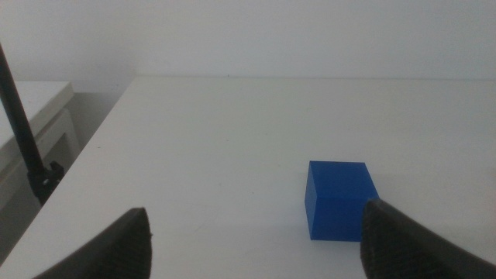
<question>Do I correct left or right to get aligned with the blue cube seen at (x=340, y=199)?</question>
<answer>Right</answer>
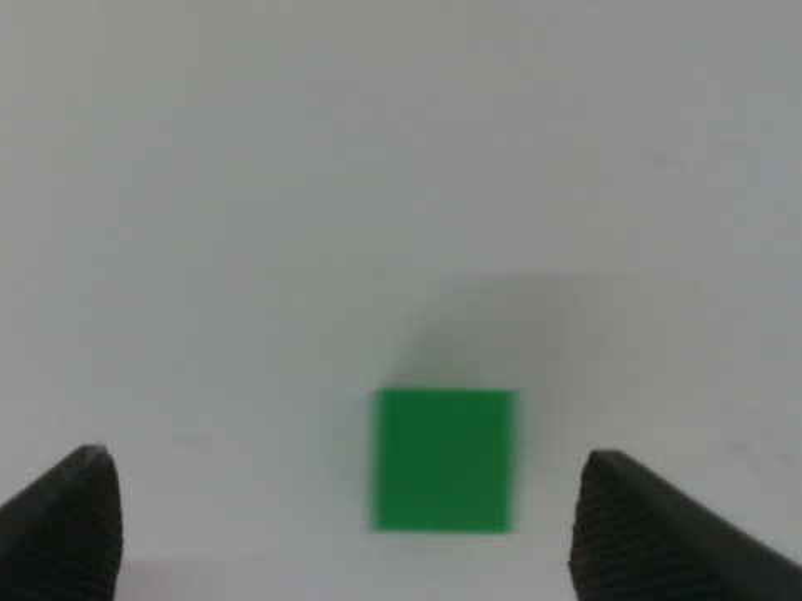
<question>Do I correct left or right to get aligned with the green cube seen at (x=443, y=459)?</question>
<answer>Right</answer>
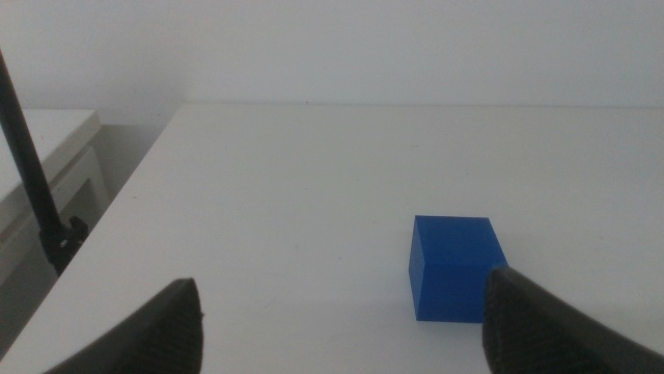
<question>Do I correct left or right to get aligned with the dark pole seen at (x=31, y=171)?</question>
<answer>Left</answer>
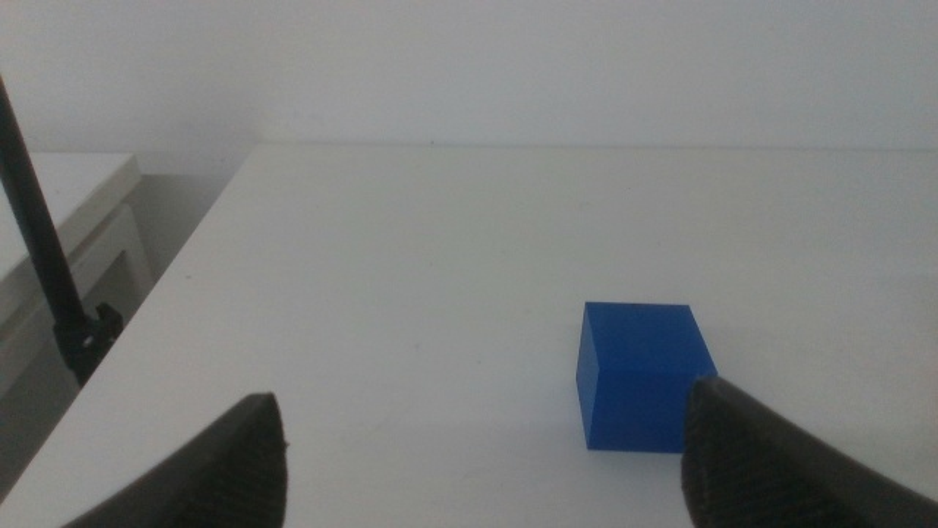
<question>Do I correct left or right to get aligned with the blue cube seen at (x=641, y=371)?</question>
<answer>Right</answer>
